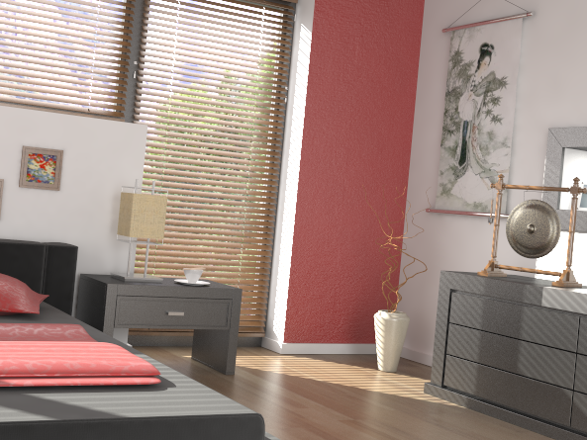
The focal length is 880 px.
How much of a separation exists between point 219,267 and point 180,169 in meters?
0.61

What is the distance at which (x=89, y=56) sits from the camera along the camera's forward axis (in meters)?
4.58

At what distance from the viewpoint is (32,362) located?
7.70ft

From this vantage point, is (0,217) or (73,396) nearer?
(73,396)

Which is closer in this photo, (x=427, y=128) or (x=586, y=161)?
(x=586, y=161)

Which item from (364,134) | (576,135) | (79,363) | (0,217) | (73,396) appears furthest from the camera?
(364,134)

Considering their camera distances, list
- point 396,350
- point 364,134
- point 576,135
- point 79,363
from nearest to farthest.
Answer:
point 79,363, point 576,135, point 396,350, point 364,134

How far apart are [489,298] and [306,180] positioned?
1433 mm

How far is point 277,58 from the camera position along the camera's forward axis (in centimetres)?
518

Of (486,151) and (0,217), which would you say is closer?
(0,217)

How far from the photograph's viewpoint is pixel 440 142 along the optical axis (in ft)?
17.3

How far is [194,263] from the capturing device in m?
4.95

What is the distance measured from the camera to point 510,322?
3960mm

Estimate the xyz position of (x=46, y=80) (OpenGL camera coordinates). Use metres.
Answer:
(-1.30, 0.73, -4.52)

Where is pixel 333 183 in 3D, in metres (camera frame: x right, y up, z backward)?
(0.23, 0.22, -5.22)

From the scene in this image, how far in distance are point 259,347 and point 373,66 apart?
1.82 meters

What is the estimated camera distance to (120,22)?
4.66 meters

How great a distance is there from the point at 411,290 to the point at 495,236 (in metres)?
1.19

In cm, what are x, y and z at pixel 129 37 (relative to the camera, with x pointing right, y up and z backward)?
(-89, 99, -469)

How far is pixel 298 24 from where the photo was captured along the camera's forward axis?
5215 millimetres

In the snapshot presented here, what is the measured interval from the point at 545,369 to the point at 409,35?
2459 mm

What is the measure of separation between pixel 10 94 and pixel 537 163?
2.73m

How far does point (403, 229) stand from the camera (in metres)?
5.51
